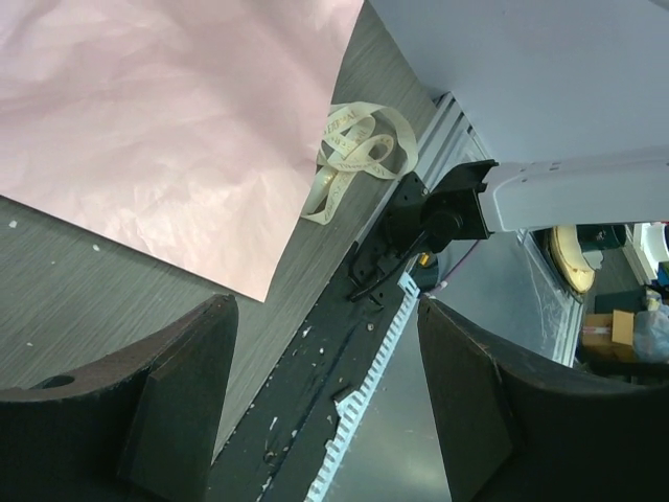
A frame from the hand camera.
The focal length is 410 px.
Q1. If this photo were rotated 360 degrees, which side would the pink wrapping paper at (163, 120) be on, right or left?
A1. left

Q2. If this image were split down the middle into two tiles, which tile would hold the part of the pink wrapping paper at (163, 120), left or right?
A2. left

